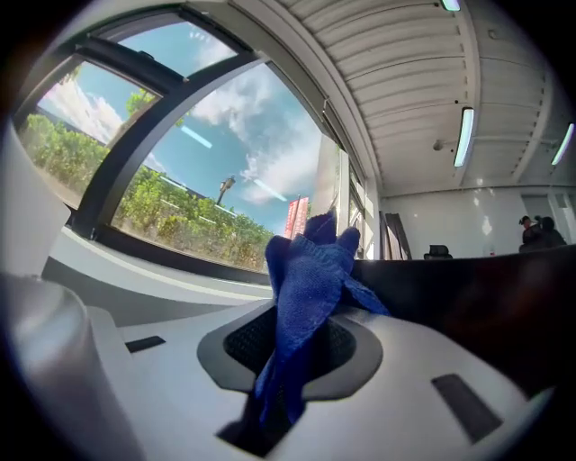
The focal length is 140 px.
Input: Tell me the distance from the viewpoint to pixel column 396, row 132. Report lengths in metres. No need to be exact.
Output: It's about 1.7 m away.
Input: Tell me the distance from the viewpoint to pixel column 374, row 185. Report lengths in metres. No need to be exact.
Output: It's about 2.4 m away.
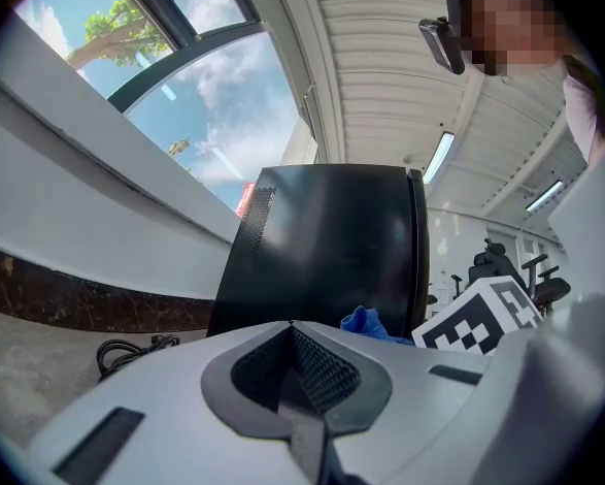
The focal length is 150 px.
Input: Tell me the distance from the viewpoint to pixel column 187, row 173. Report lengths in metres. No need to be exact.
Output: It's about 0.3 m away.
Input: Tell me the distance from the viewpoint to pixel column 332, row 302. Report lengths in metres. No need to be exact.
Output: It's about 0.2 m away.
